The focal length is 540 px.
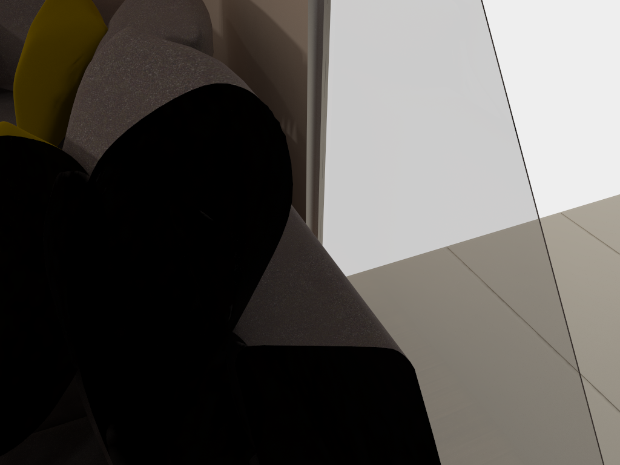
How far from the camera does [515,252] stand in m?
0.94

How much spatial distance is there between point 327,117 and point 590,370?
121 centimetres

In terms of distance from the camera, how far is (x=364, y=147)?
136 cm

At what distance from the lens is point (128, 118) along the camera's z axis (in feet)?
2.89

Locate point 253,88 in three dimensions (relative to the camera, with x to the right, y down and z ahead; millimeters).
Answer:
(-205, -521, 1944)

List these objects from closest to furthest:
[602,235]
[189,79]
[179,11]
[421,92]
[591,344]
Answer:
[189,79], [421,92], [179,11], [591,344], [602,235]

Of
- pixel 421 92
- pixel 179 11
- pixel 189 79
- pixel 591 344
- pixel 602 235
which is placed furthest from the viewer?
pixel 602 235

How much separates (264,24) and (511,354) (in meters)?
1.22

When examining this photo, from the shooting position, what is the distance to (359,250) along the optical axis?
1.53 m

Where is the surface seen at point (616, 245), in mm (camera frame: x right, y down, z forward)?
(1323, 56, 2321)

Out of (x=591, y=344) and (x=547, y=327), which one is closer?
(x=547, y=327)

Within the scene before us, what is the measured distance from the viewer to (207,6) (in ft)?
7.35

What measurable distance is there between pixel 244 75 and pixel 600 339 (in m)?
1.59

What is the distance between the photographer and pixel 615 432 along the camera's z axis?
1.60 m

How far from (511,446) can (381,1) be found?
37.5 inches

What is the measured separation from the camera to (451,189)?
41.8 inches

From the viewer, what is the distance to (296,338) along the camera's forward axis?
0.88 meters

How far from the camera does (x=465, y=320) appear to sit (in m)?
1.13

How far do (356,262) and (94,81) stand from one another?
872 millimetres

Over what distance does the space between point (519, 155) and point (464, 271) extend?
0.98 feet

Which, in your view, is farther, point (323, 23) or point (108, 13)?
point (108, 13)

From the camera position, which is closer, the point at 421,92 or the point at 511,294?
the point at 511,294

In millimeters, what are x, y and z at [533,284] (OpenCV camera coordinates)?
(380, 89, 915)
